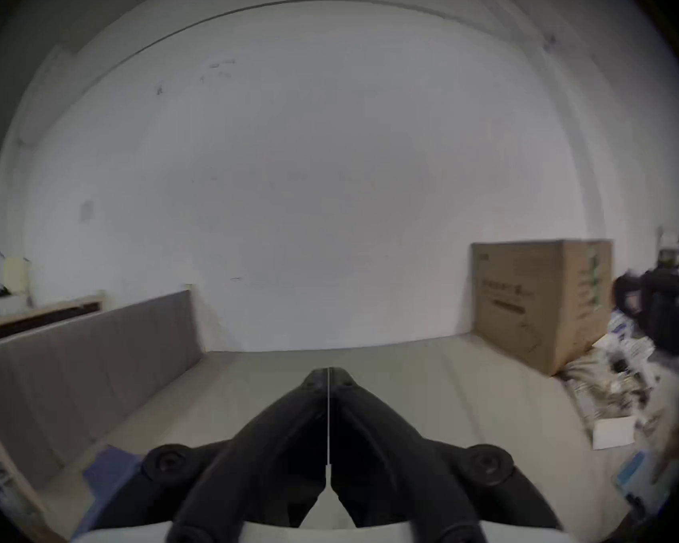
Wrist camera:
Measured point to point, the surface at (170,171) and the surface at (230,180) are 17.5 in apart.
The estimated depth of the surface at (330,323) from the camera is 43.1 in.
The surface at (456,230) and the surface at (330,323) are 31.6 in apart.
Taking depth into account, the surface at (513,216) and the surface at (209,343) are 75.0 in apart.
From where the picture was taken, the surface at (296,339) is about 43.2 in away.
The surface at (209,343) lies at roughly 42.9 in from the camera.
